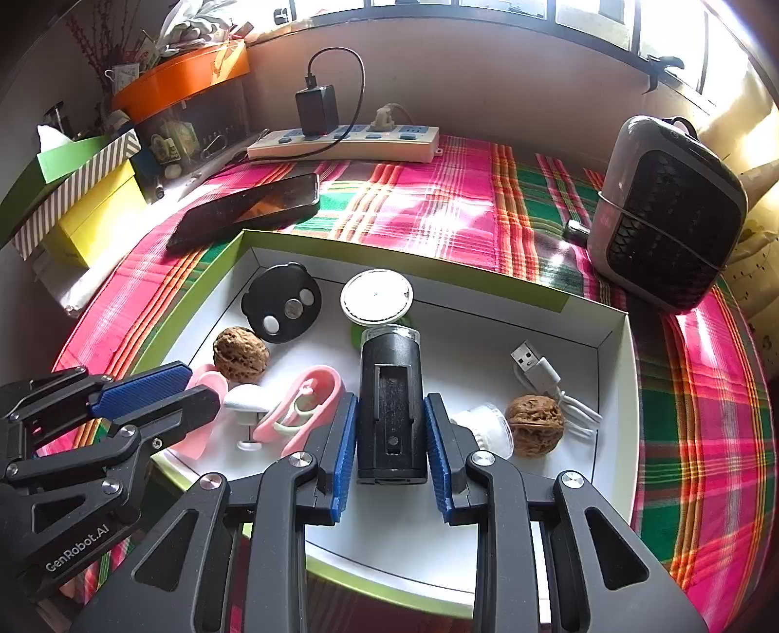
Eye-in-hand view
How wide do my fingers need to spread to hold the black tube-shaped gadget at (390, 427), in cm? Something like 2.4 cm.
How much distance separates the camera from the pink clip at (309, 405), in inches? Maybe 5.2 in.
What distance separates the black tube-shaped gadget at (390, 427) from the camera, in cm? It's about 10.3 cm away.
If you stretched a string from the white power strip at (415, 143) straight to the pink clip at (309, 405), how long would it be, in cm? Roughly 29.2 cm in a straight line.
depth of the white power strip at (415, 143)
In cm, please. Depth: 28.7 cm.
